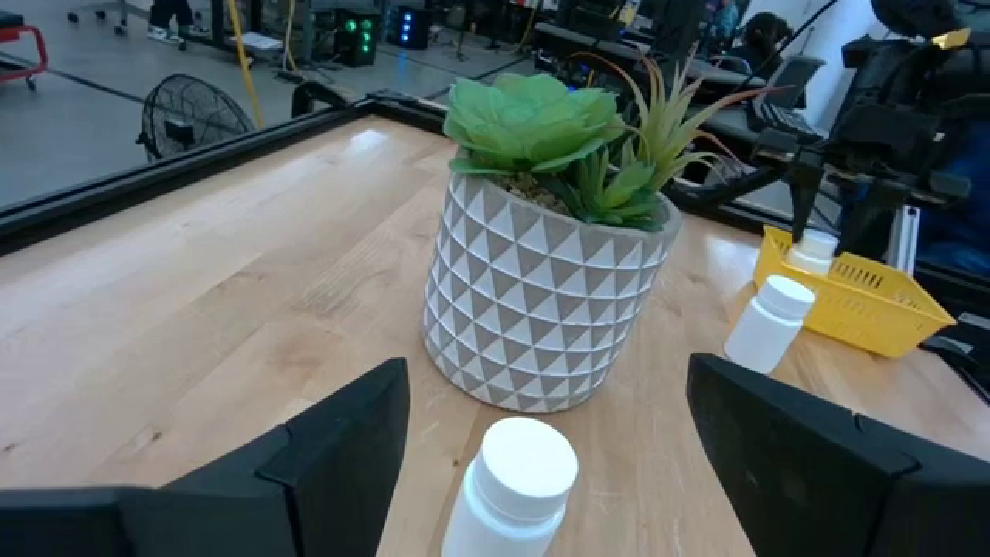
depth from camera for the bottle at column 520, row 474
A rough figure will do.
0.17 m or so.
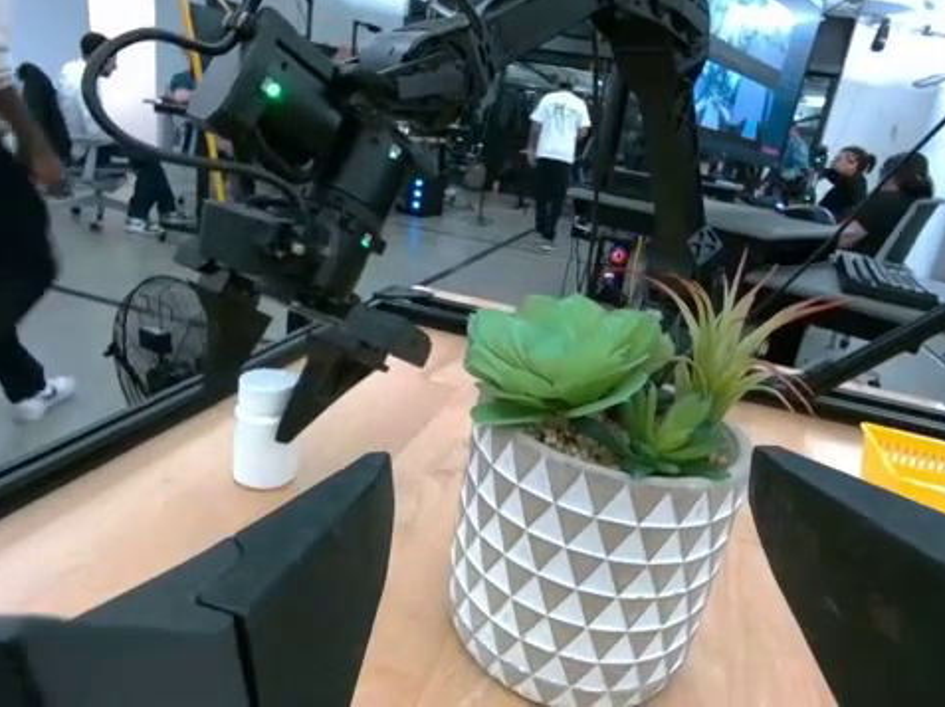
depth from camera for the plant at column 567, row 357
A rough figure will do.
0.27 m or so.
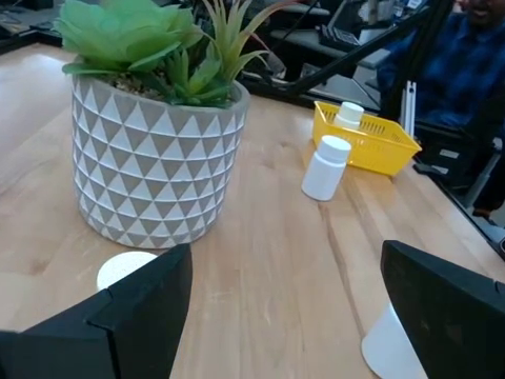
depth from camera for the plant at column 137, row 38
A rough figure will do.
0.21 m or so.
